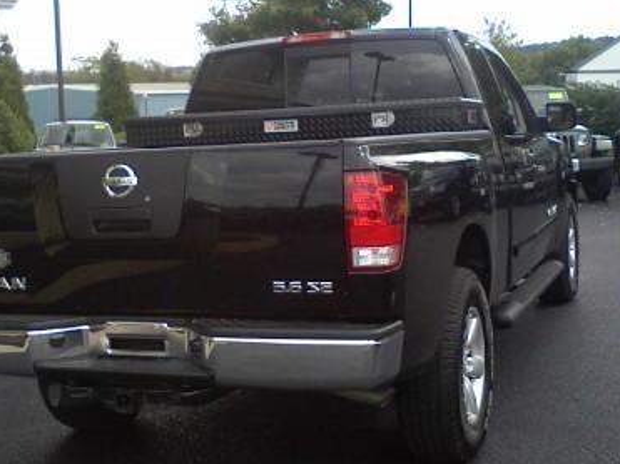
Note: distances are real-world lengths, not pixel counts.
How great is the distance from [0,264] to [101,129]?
17.7m

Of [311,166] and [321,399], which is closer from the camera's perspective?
[311,166]

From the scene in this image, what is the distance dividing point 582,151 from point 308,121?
11.5 meters

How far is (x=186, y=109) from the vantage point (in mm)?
6259

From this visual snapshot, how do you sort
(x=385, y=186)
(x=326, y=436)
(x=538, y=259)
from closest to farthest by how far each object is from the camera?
(x=385, y=186) → (x=326, y=436) → (x=538, y=259)

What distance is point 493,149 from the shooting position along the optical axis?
503 cm

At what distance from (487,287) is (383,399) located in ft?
4.05

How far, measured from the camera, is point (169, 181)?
3.69 m

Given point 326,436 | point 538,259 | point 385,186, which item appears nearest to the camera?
point 385,186

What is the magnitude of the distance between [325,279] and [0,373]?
4.55ft

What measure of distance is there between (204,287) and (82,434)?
163 centimetres

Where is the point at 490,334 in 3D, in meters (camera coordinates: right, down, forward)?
(0.83, 0.47, 4.65)

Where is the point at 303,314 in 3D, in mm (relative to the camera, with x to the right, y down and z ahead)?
(-25, 298, 3595)

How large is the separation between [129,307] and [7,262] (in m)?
0.56

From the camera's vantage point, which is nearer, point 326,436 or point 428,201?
point 428,201

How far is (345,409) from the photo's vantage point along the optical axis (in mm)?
5192

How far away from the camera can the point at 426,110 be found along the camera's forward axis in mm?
4778

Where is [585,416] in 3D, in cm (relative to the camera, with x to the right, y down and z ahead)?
(134, 90, 499)

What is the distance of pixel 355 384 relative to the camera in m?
3.44

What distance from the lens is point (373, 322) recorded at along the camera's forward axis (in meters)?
3.56

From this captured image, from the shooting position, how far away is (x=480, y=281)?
479cm

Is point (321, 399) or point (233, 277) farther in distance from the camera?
point (321, 399)

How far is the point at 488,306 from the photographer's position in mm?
4765
